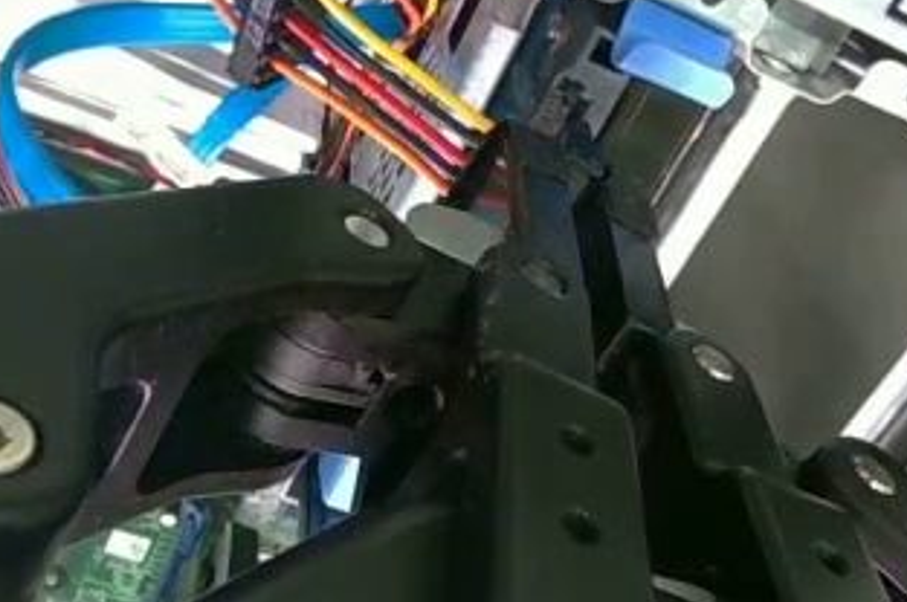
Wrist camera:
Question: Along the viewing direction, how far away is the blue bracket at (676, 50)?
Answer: It's about 155 mm away.

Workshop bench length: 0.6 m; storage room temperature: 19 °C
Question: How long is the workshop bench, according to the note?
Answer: The workshop bench is 0.6 m long.

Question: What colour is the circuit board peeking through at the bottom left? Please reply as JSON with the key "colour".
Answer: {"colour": "green"}

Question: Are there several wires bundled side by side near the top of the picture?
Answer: Yes, there are.

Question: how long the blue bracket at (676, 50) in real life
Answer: Best guess, 17 mm.

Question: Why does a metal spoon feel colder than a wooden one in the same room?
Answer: Metal conducts heat away from your hand faster than wood does, so it feels colder.

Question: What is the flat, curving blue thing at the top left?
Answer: A flat blue cable

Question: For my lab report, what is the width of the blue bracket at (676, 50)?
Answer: 11 mm wide.

